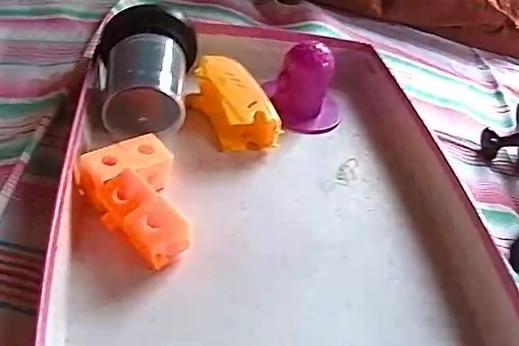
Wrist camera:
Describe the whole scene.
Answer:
A shallow, light-coloured tray with pink edges sits on a striped cloth. Several small plastic items are grouped towards its far and left sides, including joined cubes and a clear container with a black part. Much of the rest of the tray is empty.
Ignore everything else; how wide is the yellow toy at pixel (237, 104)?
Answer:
36 mm
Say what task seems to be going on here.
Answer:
It looks like small objects are being picked up from or placed into a tray, though no action is clearly visible.
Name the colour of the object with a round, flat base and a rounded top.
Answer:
It is purple.
